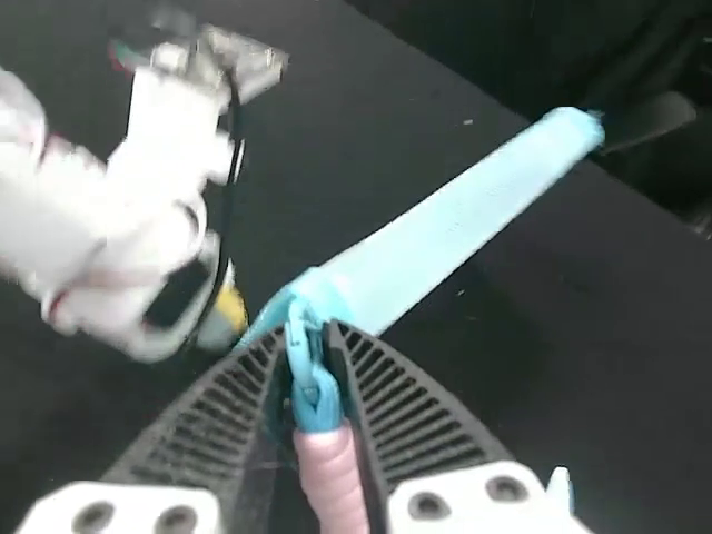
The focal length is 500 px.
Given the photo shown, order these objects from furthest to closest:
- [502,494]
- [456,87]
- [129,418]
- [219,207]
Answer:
[456,87], [219,207], [129,418], [502,494]

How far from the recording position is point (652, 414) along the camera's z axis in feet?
0.94

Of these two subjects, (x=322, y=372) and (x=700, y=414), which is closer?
(x=322, y=372)

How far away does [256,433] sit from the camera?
0.09 meters

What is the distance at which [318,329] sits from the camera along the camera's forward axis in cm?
13.0

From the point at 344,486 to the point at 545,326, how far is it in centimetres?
22.1

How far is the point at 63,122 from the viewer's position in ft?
1.16

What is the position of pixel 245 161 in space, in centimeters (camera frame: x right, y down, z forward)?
(-7.4, -7.0, 35.9)

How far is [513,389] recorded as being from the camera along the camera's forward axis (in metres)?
0.28

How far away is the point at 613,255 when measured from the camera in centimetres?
36.0

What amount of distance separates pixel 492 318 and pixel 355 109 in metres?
0.21

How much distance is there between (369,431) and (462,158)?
340 millimetres

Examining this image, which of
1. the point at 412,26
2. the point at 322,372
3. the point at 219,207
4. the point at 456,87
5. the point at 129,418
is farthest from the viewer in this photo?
the point at 412,26

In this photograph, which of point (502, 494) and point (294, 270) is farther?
point (294, 270)

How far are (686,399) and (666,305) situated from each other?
0.225 feet

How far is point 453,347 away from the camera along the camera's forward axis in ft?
0.96

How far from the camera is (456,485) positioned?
0.248 feet

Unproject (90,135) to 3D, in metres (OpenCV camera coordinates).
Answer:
(-0.178, -0.086, 0.349)

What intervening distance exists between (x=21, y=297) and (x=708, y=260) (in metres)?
0.45

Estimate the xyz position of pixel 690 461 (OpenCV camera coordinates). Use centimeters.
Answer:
(18.4, 10.9, 27.3)

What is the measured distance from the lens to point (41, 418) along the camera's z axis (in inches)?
9.13

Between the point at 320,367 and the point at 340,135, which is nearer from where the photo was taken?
the point at 320,367

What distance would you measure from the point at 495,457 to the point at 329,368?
0.05 meters
